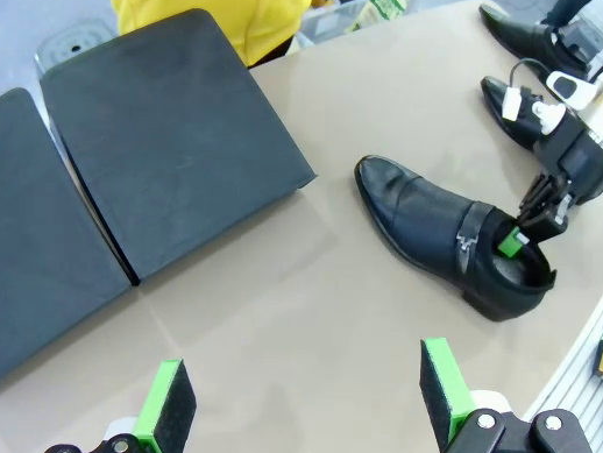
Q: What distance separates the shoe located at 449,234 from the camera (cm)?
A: 44.9 cm.
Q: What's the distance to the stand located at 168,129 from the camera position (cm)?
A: Its depth is about 40.7 cm.
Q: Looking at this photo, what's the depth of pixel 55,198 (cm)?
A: About 35.4 cm from the camera.
